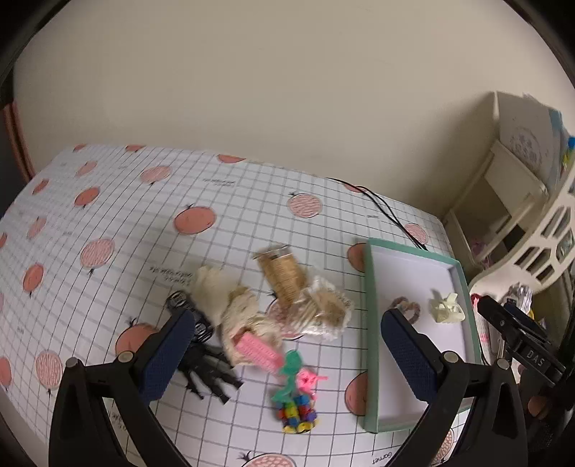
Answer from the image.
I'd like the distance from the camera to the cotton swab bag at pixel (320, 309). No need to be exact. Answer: 10 inches
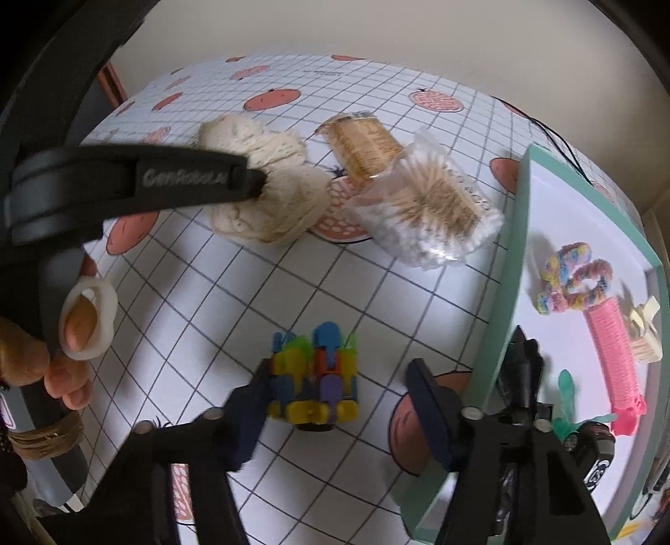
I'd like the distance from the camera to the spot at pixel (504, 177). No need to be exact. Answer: 7 inches
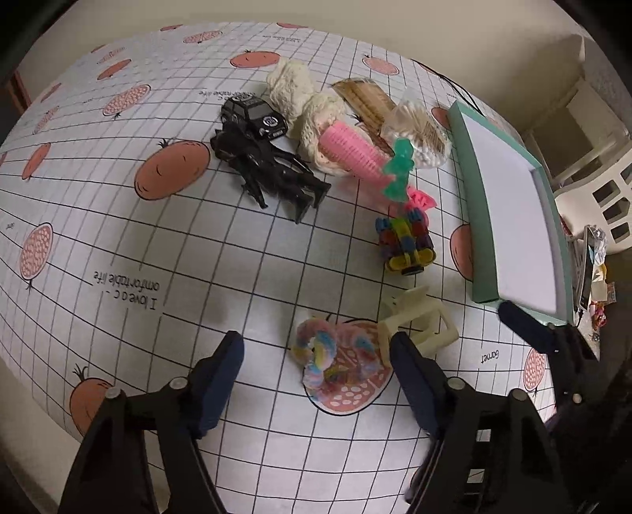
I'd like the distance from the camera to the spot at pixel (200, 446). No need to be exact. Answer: 4 inches
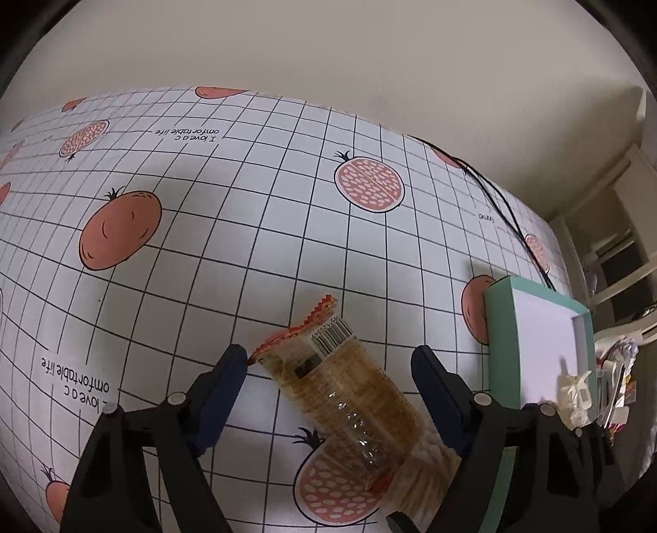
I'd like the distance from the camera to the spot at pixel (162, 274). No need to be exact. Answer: 5 inches
